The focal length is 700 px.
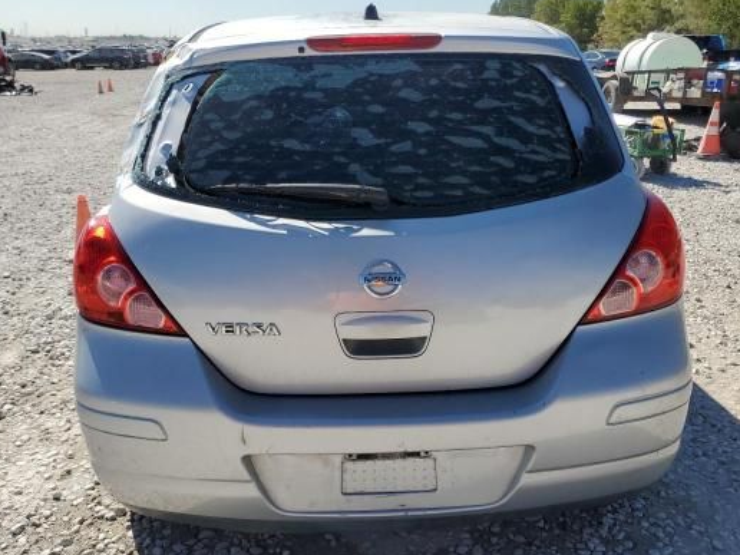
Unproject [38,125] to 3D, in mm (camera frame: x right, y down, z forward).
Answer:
(-7536, -3455, 15912)

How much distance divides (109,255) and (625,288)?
146 centimetres

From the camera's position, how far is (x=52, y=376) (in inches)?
149

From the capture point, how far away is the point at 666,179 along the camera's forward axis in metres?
8.90

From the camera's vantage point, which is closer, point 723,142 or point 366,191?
point 366,191

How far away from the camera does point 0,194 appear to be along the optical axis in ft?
27.8

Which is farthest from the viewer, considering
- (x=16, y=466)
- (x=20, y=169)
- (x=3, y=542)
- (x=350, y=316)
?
(x=20, y=169)

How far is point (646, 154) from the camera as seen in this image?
8.77 metres

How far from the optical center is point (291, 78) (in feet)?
7.34

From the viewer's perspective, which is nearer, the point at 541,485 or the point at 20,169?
the point at 541,485

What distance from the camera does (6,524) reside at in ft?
8.54

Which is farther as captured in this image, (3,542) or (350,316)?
(3,542)

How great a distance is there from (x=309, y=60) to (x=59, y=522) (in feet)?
6.20

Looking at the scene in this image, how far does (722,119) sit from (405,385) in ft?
39.1

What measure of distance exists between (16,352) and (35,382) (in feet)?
1.54

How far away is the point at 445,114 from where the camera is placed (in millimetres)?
2221

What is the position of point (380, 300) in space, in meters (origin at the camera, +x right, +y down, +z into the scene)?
(0.03, 0.06, 1.84)

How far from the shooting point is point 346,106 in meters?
2.22

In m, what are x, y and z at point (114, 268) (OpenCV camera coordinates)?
(-0.72, -0.02, 1.98)

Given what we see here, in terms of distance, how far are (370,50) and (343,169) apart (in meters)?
0.36

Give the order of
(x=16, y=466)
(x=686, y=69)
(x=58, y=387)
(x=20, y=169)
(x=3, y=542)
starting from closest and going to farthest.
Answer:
(x=3, y=542) < (x=16, y=466) < (x=58, y=387) < (x=20, y=169) < (x=686, y=69)

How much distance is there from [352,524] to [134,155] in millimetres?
1289

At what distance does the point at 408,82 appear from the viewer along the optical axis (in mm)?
2229
